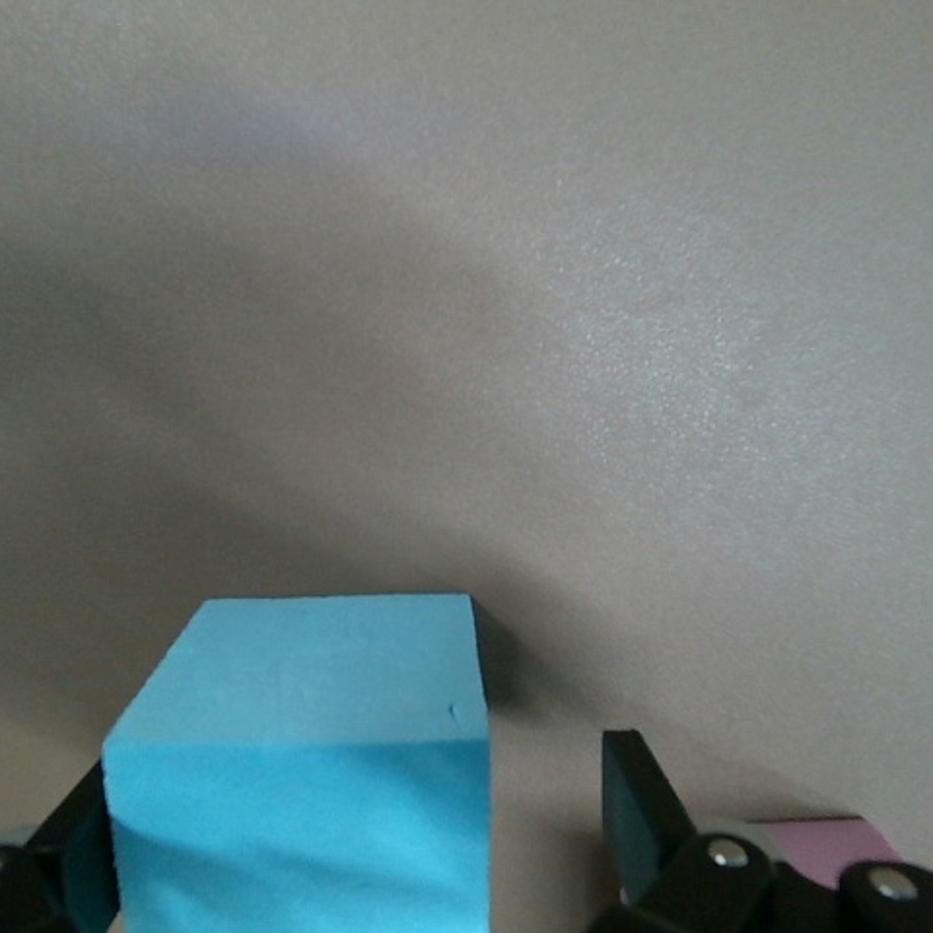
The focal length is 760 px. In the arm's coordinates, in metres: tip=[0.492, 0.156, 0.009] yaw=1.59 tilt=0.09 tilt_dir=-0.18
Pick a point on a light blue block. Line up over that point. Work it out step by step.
Light blue block: pixel (296, 762)
Where the gripper would land: (382, 743)
Error right in the picture: about -0.010 m
Error up in the picture: about 0.025 m (measured in the arm's xy plane; from this camera angle, the point appears below the landing spot)
Picture right, in the arm's axes = (cos(yaw), sin(yaw)) = (cos(1.59), sin(1.59)) = (-0.019, 1.000)
Picture up, in the arm's axes = (-sin(yaw), cos(yaw)) = (-1.000, -0.019)
Move = error right * picture right + error up * picture up = -0.010 * (-0.019, 1.000) + 0.025 * (-1.000, -0.019) = (-0.025, -0.010) m
Target = tip + move = (0.492, 0.156) + (-0.025, -0.010) = (0.467, 0.146) m
Distance to move = sqrt((-0.025)^2 + (-0.010)^2) = 0.027 m
Lined up before the move (within 0.02 m)? 0.027 >= 0.02, so no
